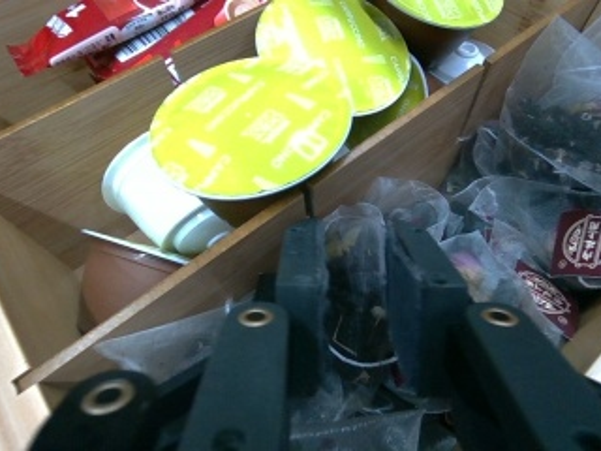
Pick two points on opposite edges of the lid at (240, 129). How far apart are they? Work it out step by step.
True size: about 5.1 cm
Edge pixels: (154, 156), (346, 98)
Size in pixels = sqrt((346 - 154)^2 + (156 - 98)^2) = 201 px
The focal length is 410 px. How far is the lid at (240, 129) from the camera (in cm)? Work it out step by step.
Distance from the camera = focal length * true size / size in pixels = 410 * 5.1 / 201 = 10.4 cm
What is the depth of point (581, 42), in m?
0.11
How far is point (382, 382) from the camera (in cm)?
9.0
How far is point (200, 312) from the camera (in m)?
0.10
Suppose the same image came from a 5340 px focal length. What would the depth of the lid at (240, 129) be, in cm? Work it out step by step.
Distance from the camera = focal length * true size / size in pixels = 5340 * 5.1 / 201 = 135.5 cm
